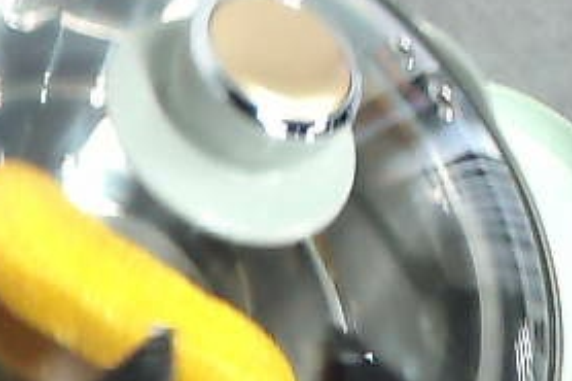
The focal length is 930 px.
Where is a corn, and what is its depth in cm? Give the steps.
Position in the image: (114, 299)
Edges: (88, 362), (161, 259)
Size in the image = sqrt((161 - 88)^2 + (362 - 259)^2) = 126 px
True size ≈ 4.0 cm
Depth = focal length * true size / size in the image = 930 * 4.0 / 126 = 29.5 cm
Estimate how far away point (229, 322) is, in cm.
30.3
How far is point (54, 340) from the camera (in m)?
0.307
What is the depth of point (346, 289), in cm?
33.5
